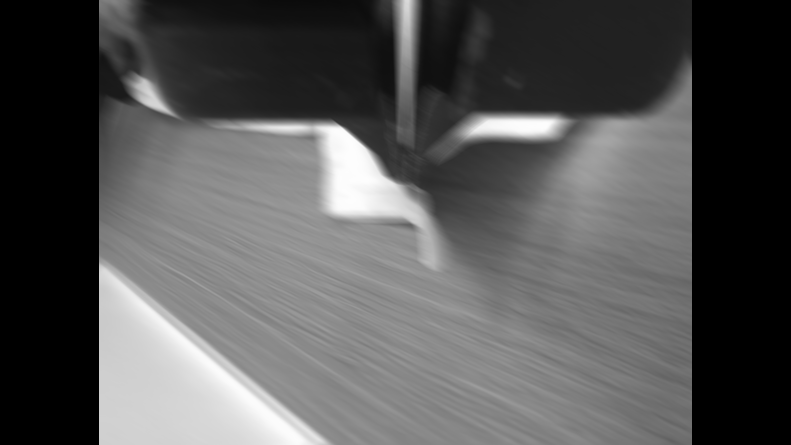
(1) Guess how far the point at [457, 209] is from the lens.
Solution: ~227 mm
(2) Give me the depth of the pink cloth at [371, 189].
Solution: ~259 mm
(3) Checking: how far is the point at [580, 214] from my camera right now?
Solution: ~190 mm
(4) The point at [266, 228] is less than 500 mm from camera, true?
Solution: yes
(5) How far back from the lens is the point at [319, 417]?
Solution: ~247 mm
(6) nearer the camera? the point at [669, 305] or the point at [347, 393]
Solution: the point at [669, 305]
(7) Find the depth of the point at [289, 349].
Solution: ~274 mm
